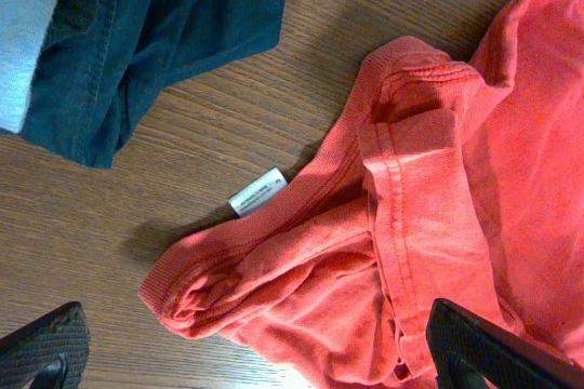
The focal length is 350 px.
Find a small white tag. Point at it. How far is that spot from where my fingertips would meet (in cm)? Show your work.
Where the fingertips would meet: pixel (258, 319), depth ≈ 9.5 cm
Small white tag: pixel (249, 200), depth ≈ 20.0 cm
Forward = object depth - fingertip depth = 20.0 - 9.5 = 10.5 cm
Right of the fingertips ≈ -0.6 cm
Down from the fingertips ≈ -3.1 cm
Distance = sqrt(forward^2 + right^2 + down^2) = sqrt(10.5^2 + (-0.6)^2 + (-3.1)^2) = 11.0 cm
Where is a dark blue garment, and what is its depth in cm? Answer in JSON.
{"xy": [125, 47], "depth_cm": 13.8}
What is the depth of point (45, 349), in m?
0.077
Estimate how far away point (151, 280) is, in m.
0.193
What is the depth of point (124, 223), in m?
0.190
